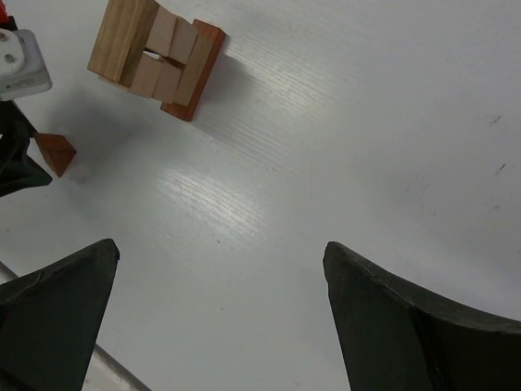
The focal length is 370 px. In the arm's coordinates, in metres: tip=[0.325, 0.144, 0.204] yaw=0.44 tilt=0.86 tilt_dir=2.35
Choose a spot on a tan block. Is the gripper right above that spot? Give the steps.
Tan block: pixel (185, 32)
Going straight down, the gripper lands at: (306, 208)
Gap right in the image ≈ -0.086 m
Gap up in the image ≈ 0.142 m
Image right, in the arm's axes = (cos(yaw), sin(yaw)) = (cos(0.44), sin(0.44)) = (0.905, 0.426)
Image up, in the arm's axes = (-sin(yaw), cos(yaw)) = (-0.426, 0.905)
Move = gap right × image right + gap up × image up = -0.086 × (0.905, 0.426) + 0.142 × (-0.426, 0.905) = (-0.138, 0.092) m
New position = tip + move = (0.325, 0.144) + (-0.138, 0.092) = (0.187, 0.236) m
Length of the move = √((-0.138)² + 0.092²) = 0.166 m
Lined up (within 0.02 m)? 0.166 ≥ 0.02, so no
